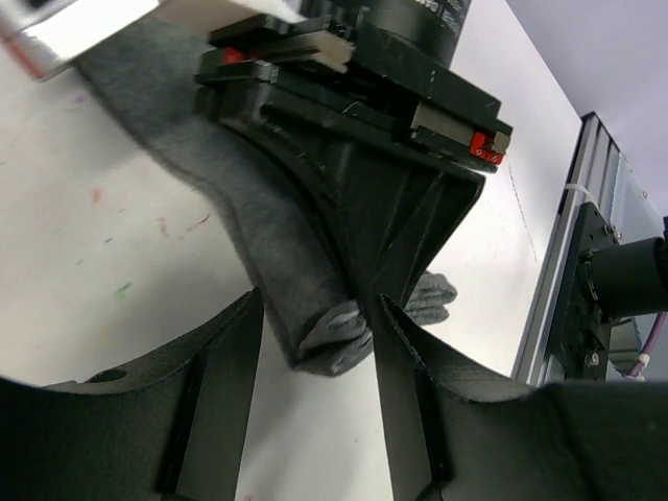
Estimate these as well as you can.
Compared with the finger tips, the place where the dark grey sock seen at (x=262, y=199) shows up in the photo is higher.
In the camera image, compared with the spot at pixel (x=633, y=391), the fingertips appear higher.
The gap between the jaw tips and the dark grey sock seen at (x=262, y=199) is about 6.7 centimetres.
